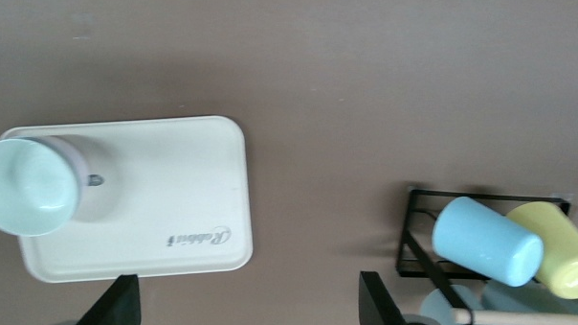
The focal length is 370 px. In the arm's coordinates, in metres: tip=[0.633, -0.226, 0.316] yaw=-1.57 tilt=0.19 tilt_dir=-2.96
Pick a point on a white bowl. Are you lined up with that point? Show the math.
White bowl: at (21, 187)
Going straight down, the gripper lands at: (257, 119)
Gap right in the image ≈ -0.298 m
Gap up in the image ≈ -0.074 m
Image right, in the arm's axes = (cos(yaw), sin(yaw)) = (cos(-1.57), sin(-1.57)) = (0.001, -1.000)
Image up, in the arm's axes = (-sin(yaw), cos(yaw)) = (1.000, 0.001)
Move = gap right · image right + gap up · image up = -0.298 · (0.001, -1.000) + (-0.074) · (1.000, 0.001) = (-0.074, 0.298) m
Goal = tip + move = (0.633, -0.226) + (-0.074, 0.298) = (0.559, 0.072) m
Distance to move = √((-0.074)² + 0.298²) = 0.307 m
Lined up (within 0.02 m)? 0.307 ≥ 0.02, so no
